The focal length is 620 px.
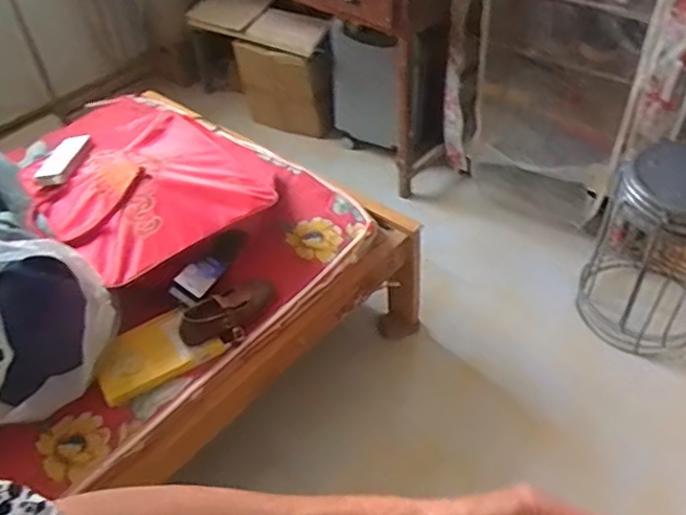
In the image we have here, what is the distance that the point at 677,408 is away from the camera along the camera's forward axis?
1.594 metres

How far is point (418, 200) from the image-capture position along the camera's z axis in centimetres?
216.6

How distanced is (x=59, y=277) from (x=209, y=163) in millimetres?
504

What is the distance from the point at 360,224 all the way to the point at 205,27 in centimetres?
125.4

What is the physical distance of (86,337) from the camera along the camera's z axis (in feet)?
3.606

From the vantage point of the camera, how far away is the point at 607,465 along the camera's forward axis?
1596 mm

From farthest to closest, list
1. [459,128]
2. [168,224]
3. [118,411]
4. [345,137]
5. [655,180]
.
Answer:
[345,137] → [459,128] → [655,180] → [168,224] → [118,411]

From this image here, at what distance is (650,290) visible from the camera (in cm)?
159.8

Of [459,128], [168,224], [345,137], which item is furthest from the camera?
[345,137]

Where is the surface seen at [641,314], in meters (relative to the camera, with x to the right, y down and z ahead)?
(0.771, 0.147, 1.628)

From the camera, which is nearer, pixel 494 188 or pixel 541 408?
pixel 541 408

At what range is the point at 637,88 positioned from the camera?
1579 millimetres

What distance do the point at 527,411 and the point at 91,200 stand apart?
4.020 feet

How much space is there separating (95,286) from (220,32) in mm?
1575

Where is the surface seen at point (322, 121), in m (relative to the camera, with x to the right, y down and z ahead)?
(-0.080, -0.526, 2.406)

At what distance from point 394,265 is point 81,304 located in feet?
2.317

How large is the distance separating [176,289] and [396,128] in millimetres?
1249

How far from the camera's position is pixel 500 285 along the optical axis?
1.783 m

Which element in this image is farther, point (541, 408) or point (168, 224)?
point (541, 408)

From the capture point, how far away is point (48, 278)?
1.080 meters

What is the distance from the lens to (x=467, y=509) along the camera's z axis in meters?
0.386

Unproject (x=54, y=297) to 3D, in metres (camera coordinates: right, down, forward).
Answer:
(-0.505, 0.071, 1.071)

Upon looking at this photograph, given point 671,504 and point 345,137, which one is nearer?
point 671,504
